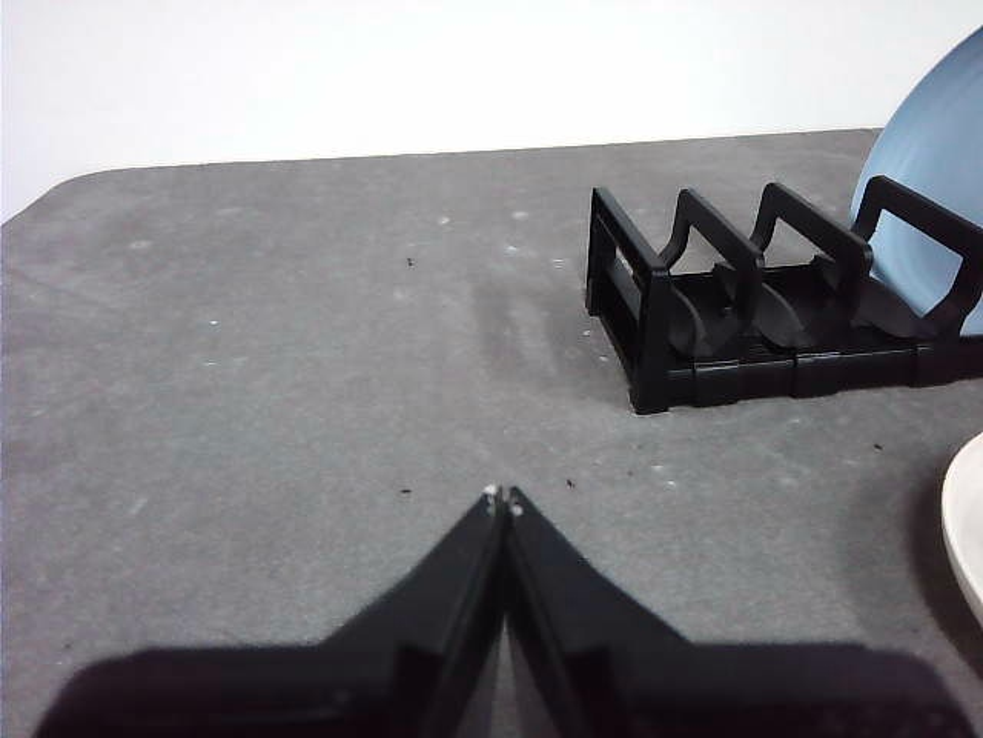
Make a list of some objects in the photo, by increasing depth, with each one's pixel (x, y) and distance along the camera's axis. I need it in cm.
1. black dish rack: [739, 329]; 35.5 cm
2. light blue plate: [933, 145]; 43.4 cm

